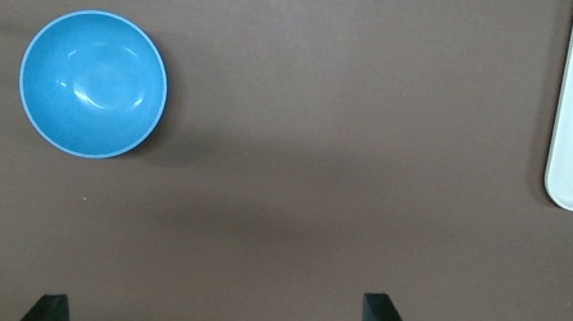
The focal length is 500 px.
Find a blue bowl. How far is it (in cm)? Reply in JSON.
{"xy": [92, 72], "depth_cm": 48.9}
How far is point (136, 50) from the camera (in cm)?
47.9
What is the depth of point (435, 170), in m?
0.51
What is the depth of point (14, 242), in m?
0.52
